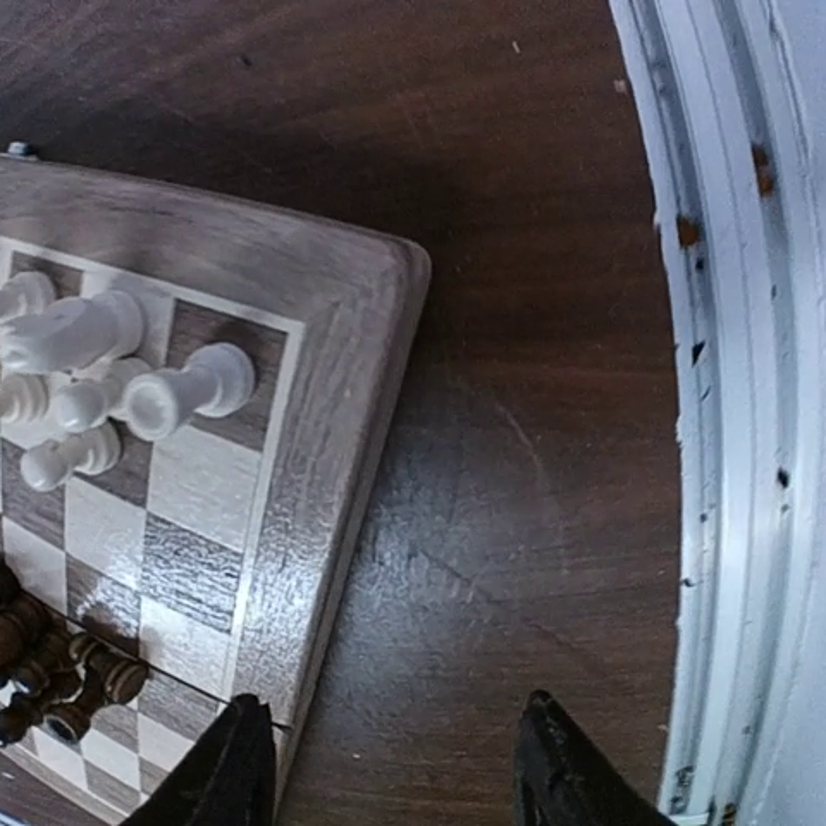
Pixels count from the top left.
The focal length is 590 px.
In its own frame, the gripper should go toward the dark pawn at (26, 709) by 12.2 centimetres to the left and 6.8 centimetres down.
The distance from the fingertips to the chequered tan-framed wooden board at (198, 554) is 7.8 centimetres.
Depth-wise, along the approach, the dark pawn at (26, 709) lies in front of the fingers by 3.8 centimetres.
